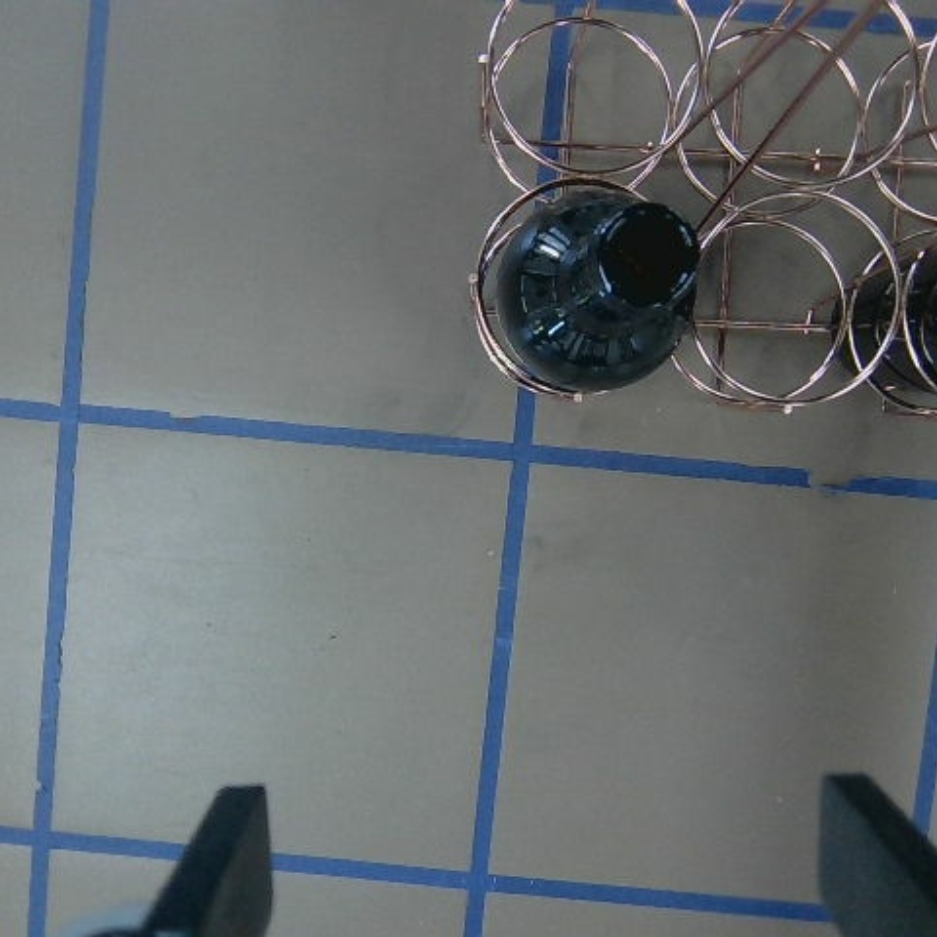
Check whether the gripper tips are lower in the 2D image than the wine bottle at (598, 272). yes
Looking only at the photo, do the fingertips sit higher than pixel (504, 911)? yes
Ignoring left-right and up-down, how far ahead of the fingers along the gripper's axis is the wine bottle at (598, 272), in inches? approximately 3.0 in
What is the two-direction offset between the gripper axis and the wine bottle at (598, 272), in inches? right 0.8 in and up 4.0 in
